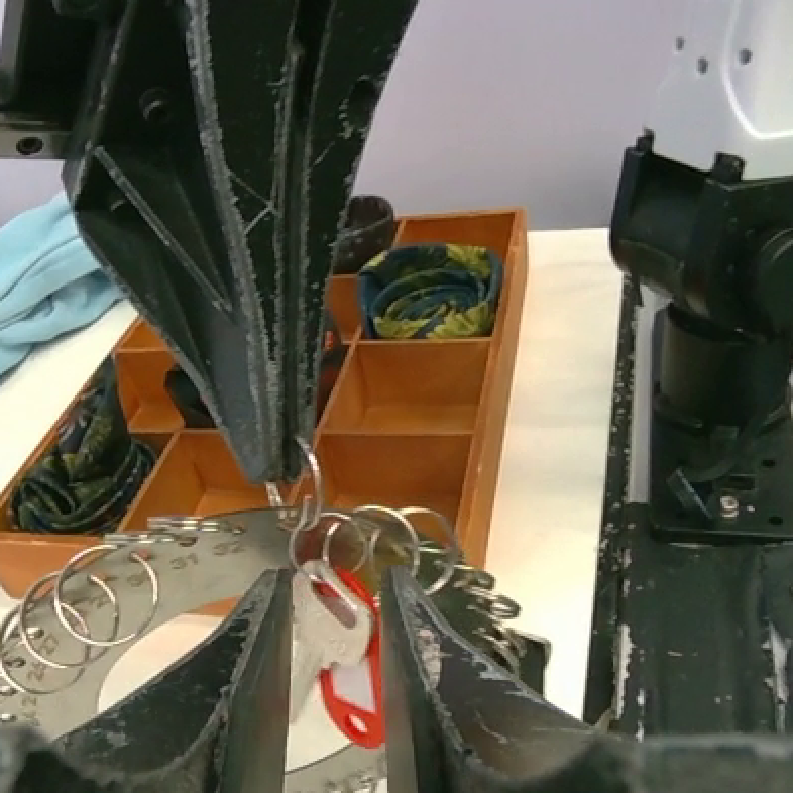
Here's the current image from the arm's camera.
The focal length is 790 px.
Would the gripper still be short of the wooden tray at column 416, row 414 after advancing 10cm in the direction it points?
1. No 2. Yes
2. Yes

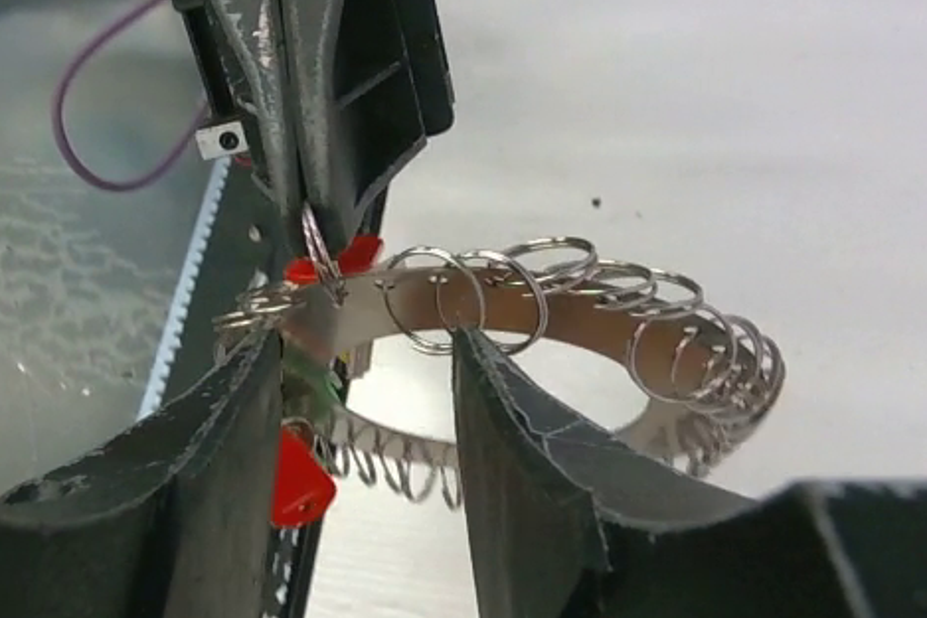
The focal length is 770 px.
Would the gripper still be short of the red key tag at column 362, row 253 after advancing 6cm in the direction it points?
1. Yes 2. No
2. No

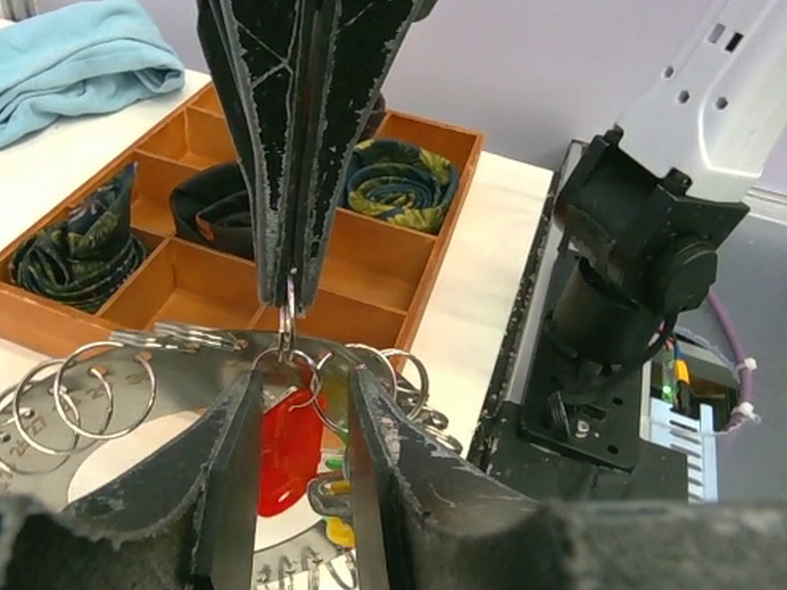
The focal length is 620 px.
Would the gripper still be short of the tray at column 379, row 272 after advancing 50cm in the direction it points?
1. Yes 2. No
2. No

